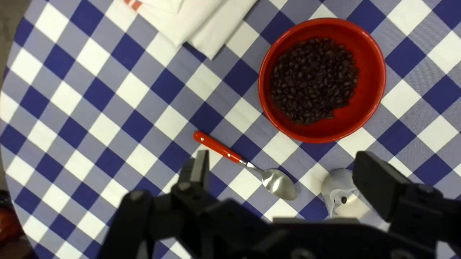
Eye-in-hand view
breadth of the bowl = 16.3 cm
viewer distance to the bowl = 38.2 cm
